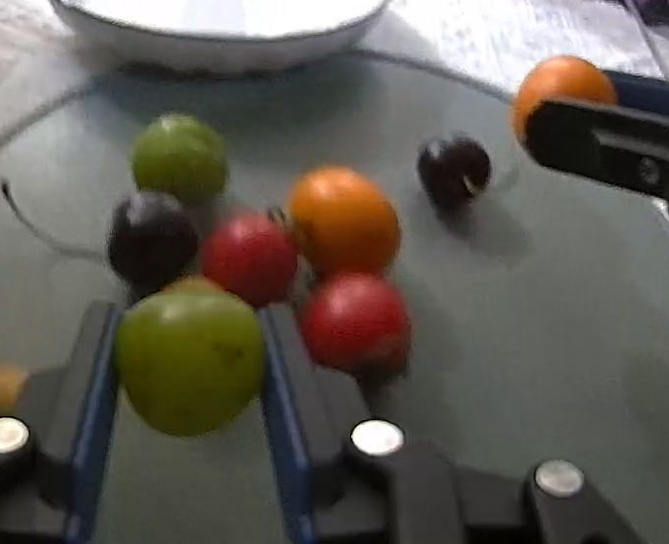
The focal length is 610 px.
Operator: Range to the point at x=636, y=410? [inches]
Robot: 7.5 in.
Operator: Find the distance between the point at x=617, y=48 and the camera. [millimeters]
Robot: 362 mm.
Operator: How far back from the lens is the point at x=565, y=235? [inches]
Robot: 9.3 in.
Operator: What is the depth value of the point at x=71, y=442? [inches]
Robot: 3.0 in.
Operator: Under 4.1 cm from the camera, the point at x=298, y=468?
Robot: No.
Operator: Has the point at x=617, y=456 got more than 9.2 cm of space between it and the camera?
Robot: Yes.
